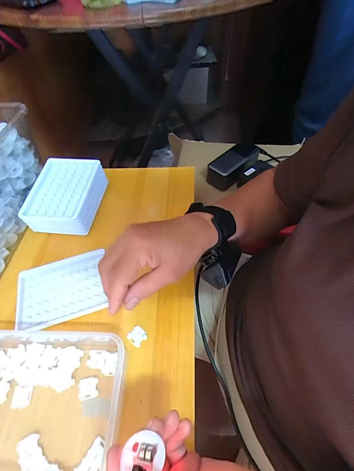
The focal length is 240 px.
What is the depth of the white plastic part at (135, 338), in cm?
30.9
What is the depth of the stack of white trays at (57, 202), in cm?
41.6
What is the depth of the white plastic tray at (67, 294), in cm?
34.9
